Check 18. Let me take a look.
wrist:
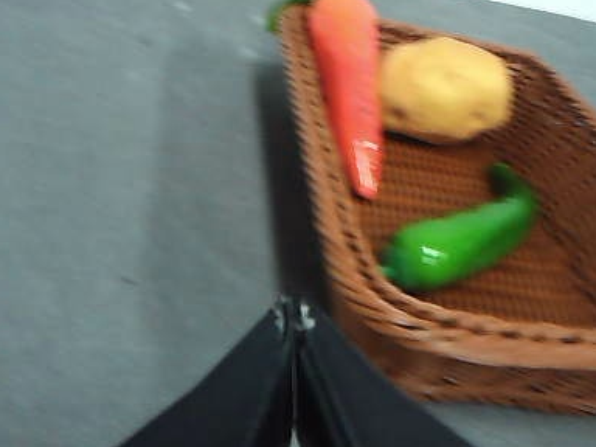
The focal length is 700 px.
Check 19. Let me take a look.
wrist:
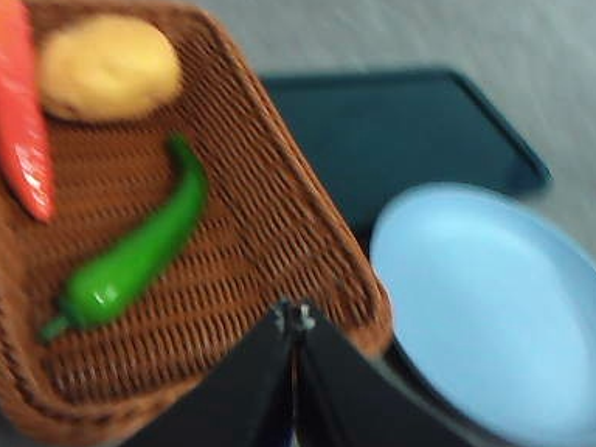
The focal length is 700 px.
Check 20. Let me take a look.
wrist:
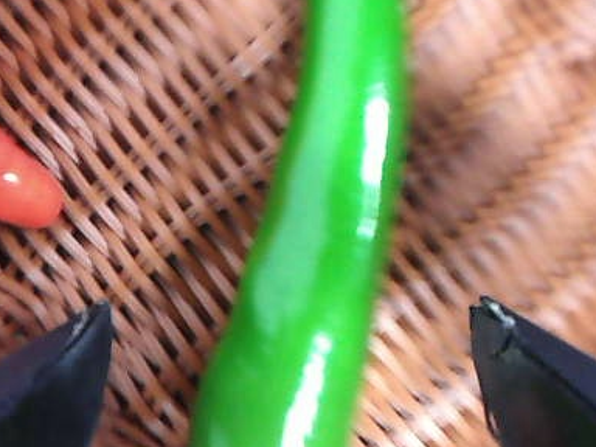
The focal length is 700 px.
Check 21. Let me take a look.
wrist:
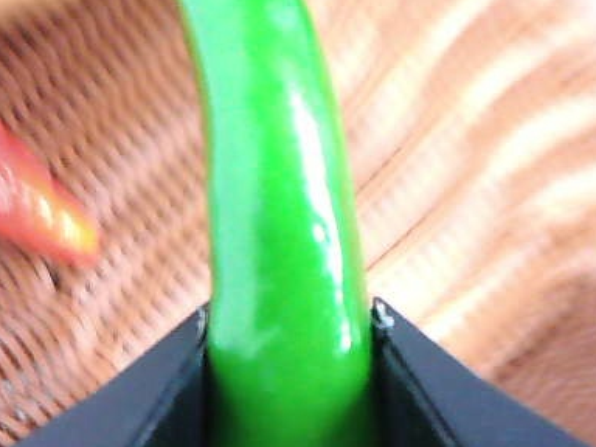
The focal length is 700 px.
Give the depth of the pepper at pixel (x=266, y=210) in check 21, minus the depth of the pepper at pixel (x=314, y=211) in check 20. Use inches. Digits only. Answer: -1.8
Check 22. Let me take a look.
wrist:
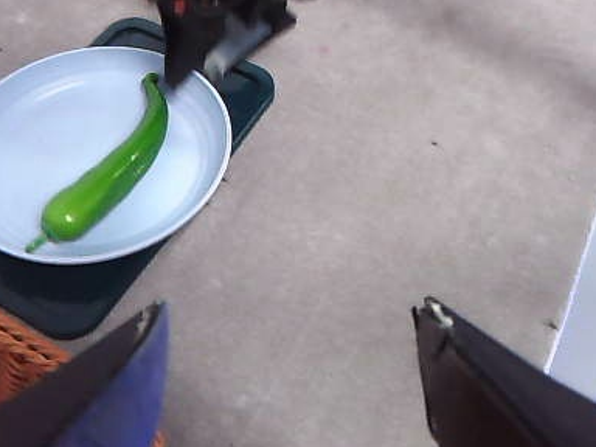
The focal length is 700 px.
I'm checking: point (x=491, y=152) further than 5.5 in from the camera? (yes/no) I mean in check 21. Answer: yes
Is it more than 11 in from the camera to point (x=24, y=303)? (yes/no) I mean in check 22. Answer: yes
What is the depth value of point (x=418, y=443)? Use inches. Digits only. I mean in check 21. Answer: 3.4
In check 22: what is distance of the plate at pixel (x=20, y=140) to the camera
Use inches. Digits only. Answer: 21.1
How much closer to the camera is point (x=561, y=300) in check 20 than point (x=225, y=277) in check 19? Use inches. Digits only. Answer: 9.5
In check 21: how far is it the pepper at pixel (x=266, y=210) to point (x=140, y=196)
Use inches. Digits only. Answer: 6.5
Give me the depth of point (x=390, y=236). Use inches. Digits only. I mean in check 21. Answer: 9.7
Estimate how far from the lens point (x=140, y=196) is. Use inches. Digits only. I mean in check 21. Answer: 9.9
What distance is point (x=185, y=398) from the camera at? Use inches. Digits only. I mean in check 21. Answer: 3.5
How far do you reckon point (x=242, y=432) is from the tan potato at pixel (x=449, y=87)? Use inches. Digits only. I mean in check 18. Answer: 13.9
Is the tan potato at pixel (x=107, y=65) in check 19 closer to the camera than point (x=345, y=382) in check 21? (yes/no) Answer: no
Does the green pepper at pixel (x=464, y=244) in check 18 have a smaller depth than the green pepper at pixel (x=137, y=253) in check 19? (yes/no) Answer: yes
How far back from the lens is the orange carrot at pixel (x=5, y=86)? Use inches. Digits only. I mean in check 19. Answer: 15.1
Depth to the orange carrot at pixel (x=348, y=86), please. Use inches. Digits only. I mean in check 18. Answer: 15.2
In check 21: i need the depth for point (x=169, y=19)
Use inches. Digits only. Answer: 9.9
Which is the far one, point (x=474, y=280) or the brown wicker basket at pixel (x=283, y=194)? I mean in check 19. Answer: point (x=474, y=280)
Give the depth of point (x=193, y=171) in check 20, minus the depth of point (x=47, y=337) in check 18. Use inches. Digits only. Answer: -3.6
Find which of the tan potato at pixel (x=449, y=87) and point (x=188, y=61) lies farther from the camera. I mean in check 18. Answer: point (x=188, y=61)
